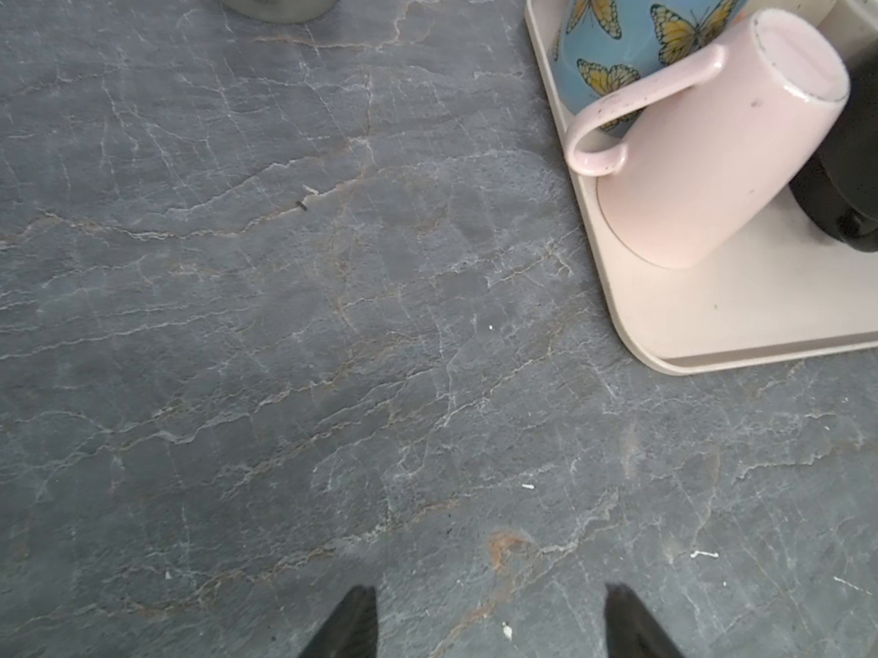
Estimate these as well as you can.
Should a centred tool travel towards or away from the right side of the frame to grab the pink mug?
towards
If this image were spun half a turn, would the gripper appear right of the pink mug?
yes
